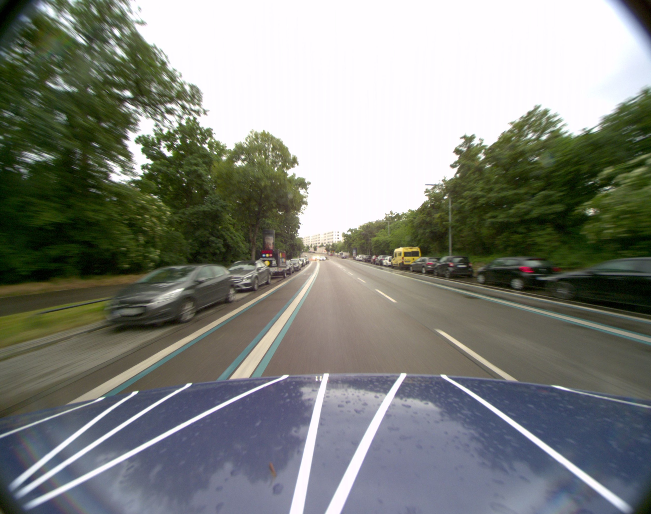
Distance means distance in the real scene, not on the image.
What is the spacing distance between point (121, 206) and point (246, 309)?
11837mm

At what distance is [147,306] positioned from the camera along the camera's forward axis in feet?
16.6

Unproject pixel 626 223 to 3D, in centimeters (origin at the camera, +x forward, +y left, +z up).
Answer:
(896, -1175, 143)

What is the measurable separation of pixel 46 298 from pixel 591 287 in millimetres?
19009

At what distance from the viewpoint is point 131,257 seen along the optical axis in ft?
43.0

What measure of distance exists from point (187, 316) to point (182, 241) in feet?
54.4

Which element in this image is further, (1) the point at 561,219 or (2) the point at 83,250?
(1) the point at 561,219

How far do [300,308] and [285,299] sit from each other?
183 centimetres

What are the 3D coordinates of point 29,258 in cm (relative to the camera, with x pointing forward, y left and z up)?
(932, 1212, 3)

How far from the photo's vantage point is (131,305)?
16.4 feet

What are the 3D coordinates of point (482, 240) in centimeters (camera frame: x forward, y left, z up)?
(2153, -1463, 176)

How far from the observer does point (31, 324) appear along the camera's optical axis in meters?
5.56

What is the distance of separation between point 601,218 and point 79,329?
62.0ft

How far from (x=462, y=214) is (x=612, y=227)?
1084 centimetres

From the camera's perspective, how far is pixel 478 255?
19.7 meters

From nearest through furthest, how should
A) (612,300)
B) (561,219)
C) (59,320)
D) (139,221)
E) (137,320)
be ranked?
(137,320), (59,320), (612,300), (139,221), (561,219)

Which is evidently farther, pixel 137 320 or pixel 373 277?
pixel 373 277

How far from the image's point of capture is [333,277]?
1719 centimetres

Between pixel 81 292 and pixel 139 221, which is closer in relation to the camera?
pixel 81 292

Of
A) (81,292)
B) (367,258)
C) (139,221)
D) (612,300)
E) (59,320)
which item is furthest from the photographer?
(367,258)

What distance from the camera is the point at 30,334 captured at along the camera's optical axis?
15.6ft

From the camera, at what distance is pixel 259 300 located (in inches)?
363

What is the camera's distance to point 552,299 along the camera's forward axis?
8.00 metres
